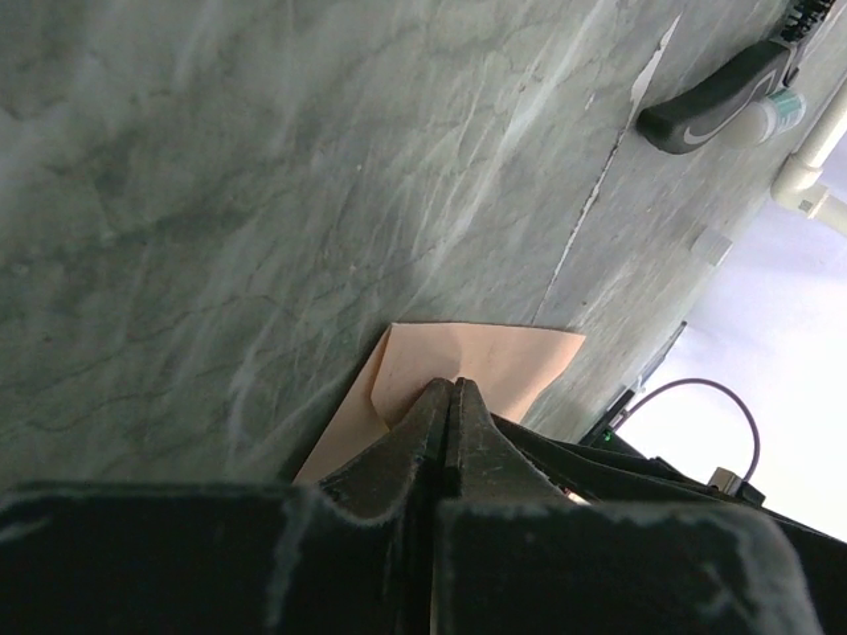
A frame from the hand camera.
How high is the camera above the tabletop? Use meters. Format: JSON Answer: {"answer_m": 0.048}
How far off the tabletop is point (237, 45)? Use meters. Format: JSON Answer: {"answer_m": 0.000}
